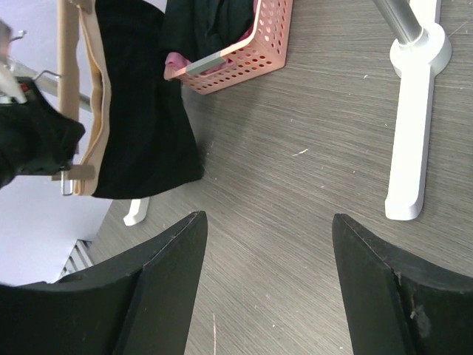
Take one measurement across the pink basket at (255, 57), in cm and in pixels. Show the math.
Actual size ≈ 20.6 cm
Opposite edges: (194, 89), (290, 19)
Size in the image = √((290 − 194)² + (89 − 19)²) = 119 px
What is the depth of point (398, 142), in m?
0.323
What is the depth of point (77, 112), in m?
0.403
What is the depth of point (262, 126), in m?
0.484
